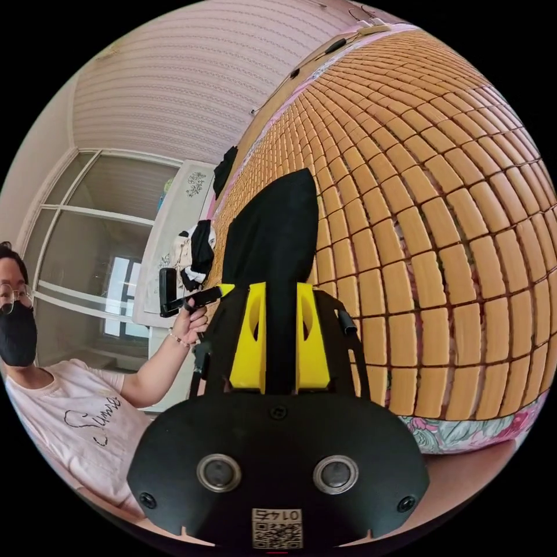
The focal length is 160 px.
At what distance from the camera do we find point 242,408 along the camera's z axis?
4.4 centimetres

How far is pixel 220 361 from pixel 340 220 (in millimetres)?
162

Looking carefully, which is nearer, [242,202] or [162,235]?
[242,202]

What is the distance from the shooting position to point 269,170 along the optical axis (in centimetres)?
36.7

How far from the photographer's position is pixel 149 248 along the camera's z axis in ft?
3.769

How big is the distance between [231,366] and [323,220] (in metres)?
0.174

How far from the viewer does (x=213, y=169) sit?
60.01 inches

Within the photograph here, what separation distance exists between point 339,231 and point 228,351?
148mm

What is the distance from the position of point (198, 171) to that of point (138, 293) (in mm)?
1422

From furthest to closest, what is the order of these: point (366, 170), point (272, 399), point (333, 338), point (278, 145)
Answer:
point (278, 145), point (366, 170), point (333, 338), point (272, 399)

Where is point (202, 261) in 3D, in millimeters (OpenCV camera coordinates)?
(-407, -116, 795)

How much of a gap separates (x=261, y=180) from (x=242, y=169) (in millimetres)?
420

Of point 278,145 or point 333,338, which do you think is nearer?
point 333,338

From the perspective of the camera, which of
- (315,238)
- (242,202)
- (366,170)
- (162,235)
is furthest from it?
(162,235)

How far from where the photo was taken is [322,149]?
19.6 centimetres

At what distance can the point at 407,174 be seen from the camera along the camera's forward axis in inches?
3.66

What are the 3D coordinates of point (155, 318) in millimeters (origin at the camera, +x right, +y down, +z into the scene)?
(-1047, 298, 1122)

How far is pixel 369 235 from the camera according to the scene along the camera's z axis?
126mm

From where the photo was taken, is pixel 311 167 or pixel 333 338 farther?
pixel 311 167

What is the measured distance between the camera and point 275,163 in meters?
0.346

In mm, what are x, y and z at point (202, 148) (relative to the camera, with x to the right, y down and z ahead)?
(-871, -1522, 1328)

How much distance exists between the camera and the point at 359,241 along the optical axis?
5.27 inches

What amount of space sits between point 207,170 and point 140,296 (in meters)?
1.512
